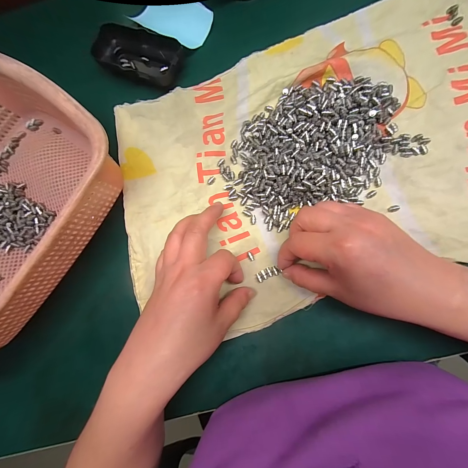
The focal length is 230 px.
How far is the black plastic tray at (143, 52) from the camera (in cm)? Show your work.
Endpoints: (94, 41), (181, 70)
Real span ~ 11.1 cm
Span in pixels = sqrt((181 - 94)**2 + (70 - 41)**2) = 92 px
Distance = focal length * real span / span in pixels = 230 * 11.1 / 92 = 27.8 cm
